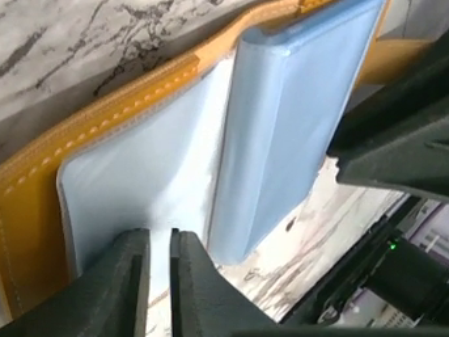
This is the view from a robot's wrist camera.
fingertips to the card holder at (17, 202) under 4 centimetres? Nope
